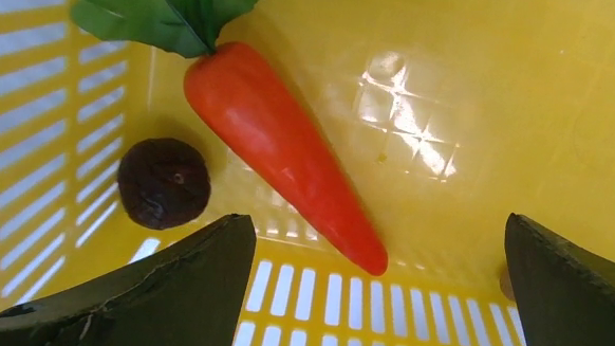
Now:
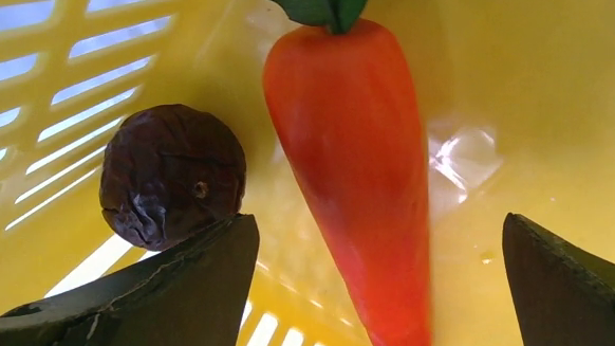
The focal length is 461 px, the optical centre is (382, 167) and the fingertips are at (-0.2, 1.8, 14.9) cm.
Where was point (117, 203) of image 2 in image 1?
[134, 202]
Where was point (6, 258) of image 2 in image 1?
[91, 258]
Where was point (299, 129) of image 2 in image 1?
[219, 121]
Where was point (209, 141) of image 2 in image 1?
[174, 149]
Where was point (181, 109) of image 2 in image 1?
[152, 140]
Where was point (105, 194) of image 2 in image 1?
[125, 198]
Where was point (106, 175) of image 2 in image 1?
[122, 188]
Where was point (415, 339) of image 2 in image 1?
[364, 237]
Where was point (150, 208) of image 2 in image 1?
[154, 197]
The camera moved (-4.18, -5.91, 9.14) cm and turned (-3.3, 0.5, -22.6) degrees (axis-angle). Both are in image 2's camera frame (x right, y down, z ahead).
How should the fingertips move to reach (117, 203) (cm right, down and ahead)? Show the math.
Match in image 1: (134, 202)
Lens distortion: small
Without the rotation = (134, 202) rotated by (3.3, -0.5, 22.6) degrees = (139, 77)
Shift in y = 77 - 203 = -126 px
Pixels from centre = 77 - 167 = -90 px
Depth = (focal length · move down - pixels from centre · move ahead) / shift = (461 · (-5.91) - (-90) · 9.14) / (-126) = (-2724.51 - (-822.6)) / (-126) = -1901.91 / (-126) = 15.1 cm
Right of the camera = (x - centre x) · depth / focal length = (117 - 382) · 15.1 / 461 = -8.7 cm
Down from the camera = (y - centre y) · depth / focal length = (203 - 167) · 15.1 / 461 = 1.2 cm
Offset = (right, down, depth) - fingertips = (-8.7, 1.2, 15.1) - (-0.2, 1.8, 14.9) = (-8.5, -0.6, 0.2) cm
Would the fingertips close on that exact spot? no
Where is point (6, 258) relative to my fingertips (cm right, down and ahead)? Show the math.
Match in image 1: (91, 258)
Lens distortion: small
Without the rotation = (91, 258) rotated by (3.3, -0.5, 22.6) degrees = (79, 112)
Shift in y = 112 - 258 = -146 px
Pixels from centre = 112 - 167 = -55 px
Depth = (focal length · move down - pixels from centre · move ahead) / shift = (461 · (-5.91) - (-55) · 9.14) / (-146) = (-2724.51 - (-502.7)) / (-146) = -2221.81 / (-146) = 15.2 cm
Right of the camera ≈ -12.6 cm
Down from the camera ≈ 3.1 cm
Offset = (right, down, depth) - fingertips = (-12.6, 3.1, 15.2) - (-0.2, 1.8, 14.9) = (-12.4, 1.3, 0.3) cm
Would the fingertips close on that exact spot? no
